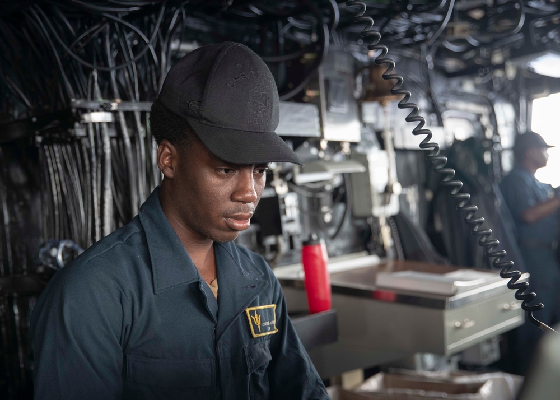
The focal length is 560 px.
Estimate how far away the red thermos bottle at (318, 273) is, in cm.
234.8
